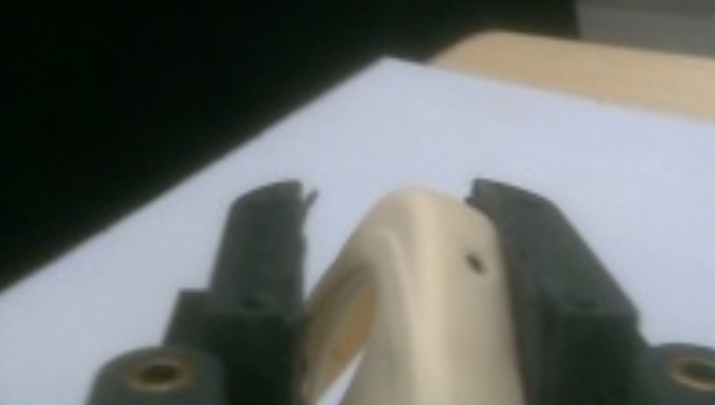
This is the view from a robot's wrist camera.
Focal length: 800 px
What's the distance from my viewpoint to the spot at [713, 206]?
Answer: Looks like 14 in.
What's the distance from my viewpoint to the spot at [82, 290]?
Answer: Its depth is about 18 in.
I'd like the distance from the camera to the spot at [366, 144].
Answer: I'd say 20 in.
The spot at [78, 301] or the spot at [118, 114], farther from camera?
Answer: The spot at [118, 114] sits farther back.
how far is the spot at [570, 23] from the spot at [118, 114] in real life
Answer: Roughly 33 in.
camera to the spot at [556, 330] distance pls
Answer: About 3 in.
